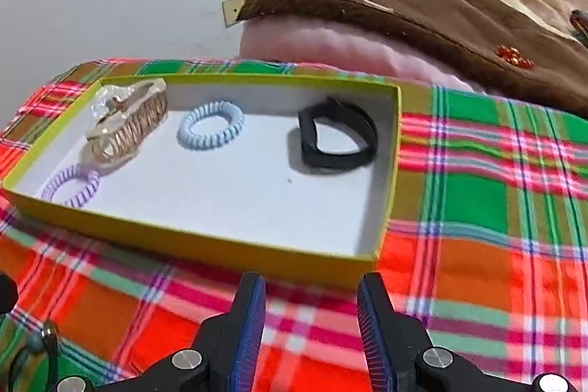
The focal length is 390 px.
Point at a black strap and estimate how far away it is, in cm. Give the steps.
Location: (334, 110)
Edges: (300, 137), (377, 130)
Span in the image = sqrt((377 - 300)**2 + (137 - 130)**2) = 77 px
True span ~ 5.2 cm
Distance = focal length * true span / span in the image = 390 * 5.2 / 77 = 26.3 cm
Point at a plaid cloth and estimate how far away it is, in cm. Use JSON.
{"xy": [512, 247], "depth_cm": 20.1}
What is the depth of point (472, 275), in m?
0.192
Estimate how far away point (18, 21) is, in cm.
66.1
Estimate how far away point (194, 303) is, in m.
0.194
